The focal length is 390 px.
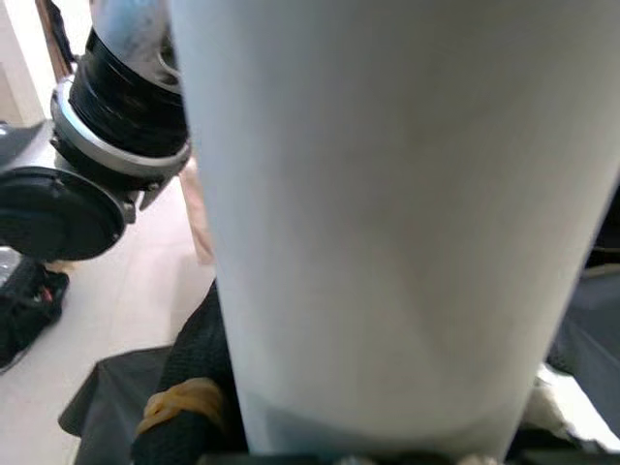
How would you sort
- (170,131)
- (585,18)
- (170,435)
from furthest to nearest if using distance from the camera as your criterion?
(170,131) > (170,435) > (585,18)

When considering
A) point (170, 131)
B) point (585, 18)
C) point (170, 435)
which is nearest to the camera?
point (585, 18)

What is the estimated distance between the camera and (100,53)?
172mm

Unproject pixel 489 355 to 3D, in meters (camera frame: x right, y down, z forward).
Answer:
(0.025, 0.018, 0.055)

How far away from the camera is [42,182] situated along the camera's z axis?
0.212m

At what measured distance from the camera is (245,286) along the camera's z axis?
5.7 cm

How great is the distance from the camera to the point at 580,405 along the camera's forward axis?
2.68 inches

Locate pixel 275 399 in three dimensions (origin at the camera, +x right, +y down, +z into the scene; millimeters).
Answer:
(-5, 28, 63)

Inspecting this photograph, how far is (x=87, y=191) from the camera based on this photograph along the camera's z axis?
0.219 meters

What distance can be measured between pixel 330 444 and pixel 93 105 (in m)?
0.190

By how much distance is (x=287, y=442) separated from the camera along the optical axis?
0.218 ft

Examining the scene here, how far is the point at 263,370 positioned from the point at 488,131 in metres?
0.047

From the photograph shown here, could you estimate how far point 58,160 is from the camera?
217 millimetres

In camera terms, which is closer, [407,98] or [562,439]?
[407,98]

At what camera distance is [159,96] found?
0.178 m

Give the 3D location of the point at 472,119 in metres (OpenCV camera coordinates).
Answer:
(0.017, -0.011, 0.040)

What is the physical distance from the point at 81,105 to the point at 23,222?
0.269ft

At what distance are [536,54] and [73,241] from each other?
0.253m

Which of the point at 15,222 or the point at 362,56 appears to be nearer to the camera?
the point at 362,56

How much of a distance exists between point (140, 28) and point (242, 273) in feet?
0.479

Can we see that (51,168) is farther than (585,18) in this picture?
Yes

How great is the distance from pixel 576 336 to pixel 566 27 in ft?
1.235

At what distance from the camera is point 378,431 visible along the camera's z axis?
0.060 m
